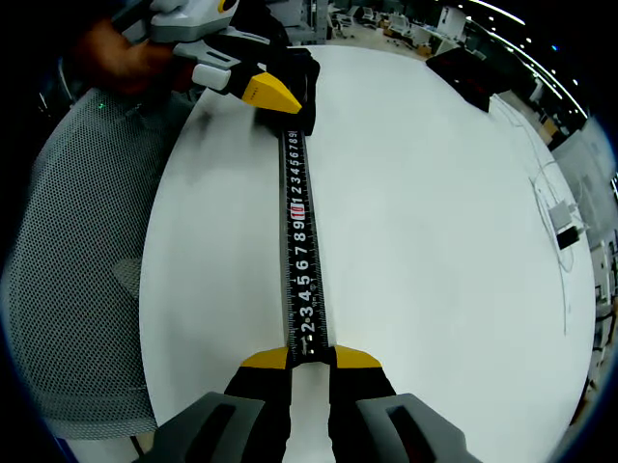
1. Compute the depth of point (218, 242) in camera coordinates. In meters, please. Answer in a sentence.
Relative to the camera, point (218, 242) sits at a depth of 0.151 metres.
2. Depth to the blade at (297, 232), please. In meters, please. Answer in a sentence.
From the viewpoint of this photo, the blade at (297, 232) is 0.132 metres away.
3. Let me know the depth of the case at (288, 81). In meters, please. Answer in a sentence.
The photo places the case at (288, 81) at a depth of 0.142 metres.
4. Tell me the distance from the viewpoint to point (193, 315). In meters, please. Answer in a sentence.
The distance between the lens and point (193, 315) is 0.132 metres.
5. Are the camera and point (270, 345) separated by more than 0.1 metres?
Yep
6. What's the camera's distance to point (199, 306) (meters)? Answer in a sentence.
The distance between the lens and point (199, 306) is 0.134 metres.
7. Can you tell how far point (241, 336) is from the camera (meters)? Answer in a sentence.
Along the camera's viewing axis, point (241, 336) is 0.129 metres out.
